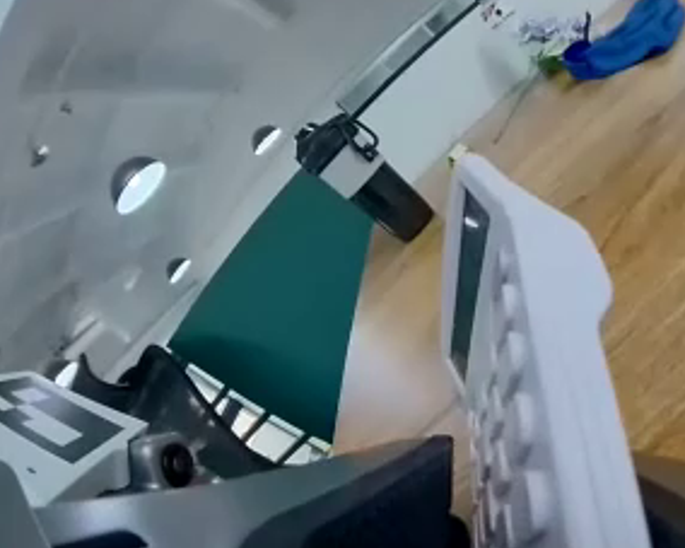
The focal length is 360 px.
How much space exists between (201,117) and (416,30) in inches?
140.29

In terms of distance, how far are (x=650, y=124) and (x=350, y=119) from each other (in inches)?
14.58

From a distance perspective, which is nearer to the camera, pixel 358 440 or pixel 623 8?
pixel 358 440

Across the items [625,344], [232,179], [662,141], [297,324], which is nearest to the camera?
[625,344]

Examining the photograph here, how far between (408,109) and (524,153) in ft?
1.60

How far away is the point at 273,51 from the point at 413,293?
241.91 inches

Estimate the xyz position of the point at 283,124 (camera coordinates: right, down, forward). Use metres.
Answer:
(-1.024, -2.308, 5.834)

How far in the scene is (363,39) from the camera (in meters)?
5.10

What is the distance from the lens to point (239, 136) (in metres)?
6.00

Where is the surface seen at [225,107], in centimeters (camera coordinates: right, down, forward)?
(-197.9, -255.3, 584.7)

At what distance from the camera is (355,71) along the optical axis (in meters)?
5.32

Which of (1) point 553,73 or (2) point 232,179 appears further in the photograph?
(2) point 232,179

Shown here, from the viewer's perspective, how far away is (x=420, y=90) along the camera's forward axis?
772mm

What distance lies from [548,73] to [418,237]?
1.341ft

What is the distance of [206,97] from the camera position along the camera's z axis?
5.49 metres

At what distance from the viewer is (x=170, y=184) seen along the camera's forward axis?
611.1 cm

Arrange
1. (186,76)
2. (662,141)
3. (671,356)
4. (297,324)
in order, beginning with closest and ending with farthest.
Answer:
(671,356)
(662,141)
(297,324)
(186,76)

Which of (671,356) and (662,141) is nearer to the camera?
(671,356)

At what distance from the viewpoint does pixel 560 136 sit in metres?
0.32

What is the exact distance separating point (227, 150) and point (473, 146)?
6.16 metres

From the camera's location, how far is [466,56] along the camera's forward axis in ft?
2.36

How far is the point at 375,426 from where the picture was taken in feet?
0.88

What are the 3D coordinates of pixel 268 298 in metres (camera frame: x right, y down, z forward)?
(-0.196, 0.063, 1.034)
